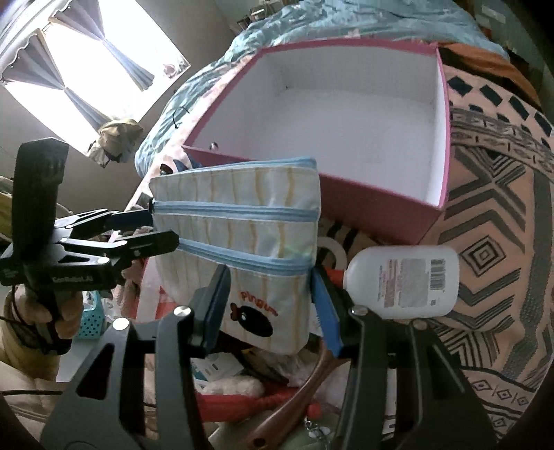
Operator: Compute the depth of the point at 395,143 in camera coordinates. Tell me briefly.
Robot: Seen from the camera, the point at 395,143 lies at a depth of 0.219 m.
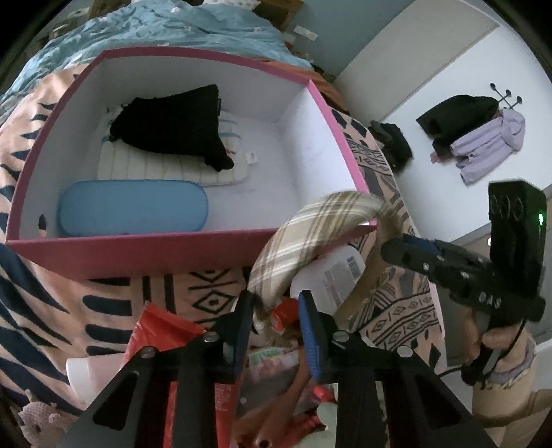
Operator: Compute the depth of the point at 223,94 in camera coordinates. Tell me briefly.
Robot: Seen from the camera, the point at 223,94 lies at a depth of 0.232 m.
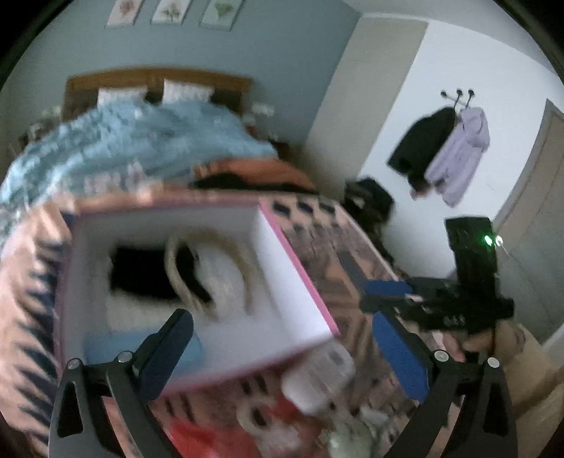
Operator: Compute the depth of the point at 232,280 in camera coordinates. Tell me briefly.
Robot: Seen from the camera, the point at 232,280 lies at a depth of 0.338 m.
